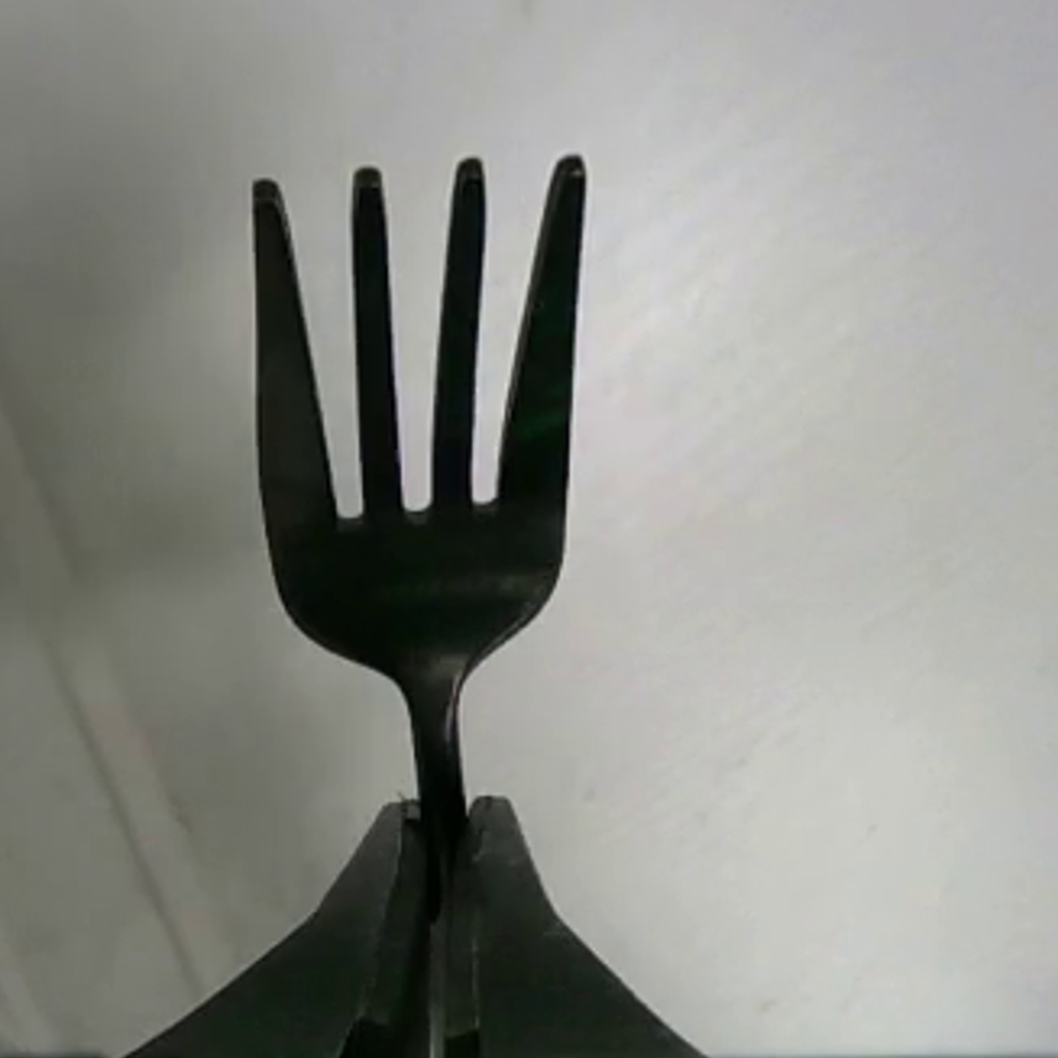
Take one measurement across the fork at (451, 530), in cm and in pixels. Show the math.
Physical size: about 2.9 cm
Opposite edges: (265, 534), (563, 529)
Apparent size = sqrt((563 - 265)^2 + (534 - 529)^2) = 298 px
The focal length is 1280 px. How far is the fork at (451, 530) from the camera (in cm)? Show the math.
Depth = focal length * physical size / apparent size = 1280 * 2.9 / 298 = 12.5 cm
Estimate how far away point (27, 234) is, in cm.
14.7
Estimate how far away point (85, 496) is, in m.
0.166
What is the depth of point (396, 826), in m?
0.133
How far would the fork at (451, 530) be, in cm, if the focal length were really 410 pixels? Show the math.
Depth = focal length * physical size / apparent size = 410 * 2.9 / 298 = 4.0 cm
